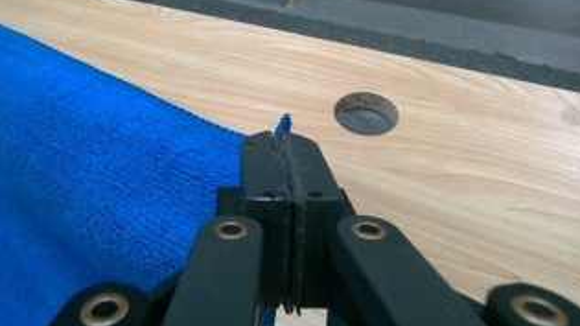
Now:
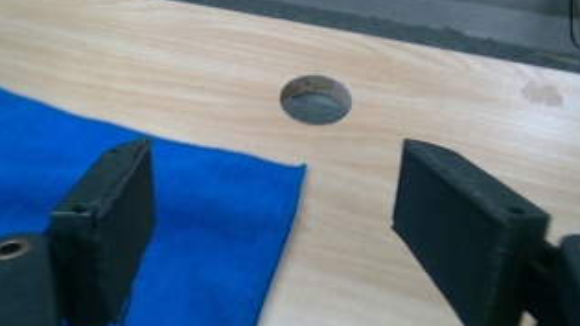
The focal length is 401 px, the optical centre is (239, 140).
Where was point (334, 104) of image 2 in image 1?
[382, 118]
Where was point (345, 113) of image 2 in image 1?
[392, 126]
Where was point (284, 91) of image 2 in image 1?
[337, 105]
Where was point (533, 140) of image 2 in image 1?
[568, 159]
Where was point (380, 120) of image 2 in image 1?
[424, 134]
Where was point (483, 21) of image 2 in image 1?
[537, 46]
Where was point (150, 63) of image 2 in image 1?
[220, 76]
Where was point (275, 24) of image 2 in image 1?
[330, 46]
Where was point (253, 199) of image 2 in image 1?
hidden
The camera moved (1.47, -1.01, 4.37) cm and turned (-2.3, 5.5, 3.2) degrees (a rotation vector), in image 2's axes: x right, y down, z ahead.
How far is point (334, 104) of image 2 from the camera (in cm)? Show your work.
In image 1: (382, 118)
Lens distortion: small
Without the rotation = (382, 118) rotated by (2.3, -5.5, -3.2) degrees = (338, 96)
Disparity in y = 96 - 104 = -8 px, too small to triangulate
Depth ~ 28.6 cm
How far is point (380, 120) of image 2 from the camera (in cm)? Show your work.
In image 1: (424, 134)
Lens distortion: small
Without the rotation = (424, 134) rotated by (2.3, -5.5, -3.2) degrees = (378, 110)
Disparity in y = 110 - 120 = -10 px
Pixels from centre = 110 - 140 = -30 px
Depth = (focal length * move down - pixels from centre * move ahead) / disparity = (401 * (-1.01) - (-30) * 4.37) / (-10) = (-405.01 - (-131.1)) / (-10) = -273.91 / (-10) = 27.4 cm
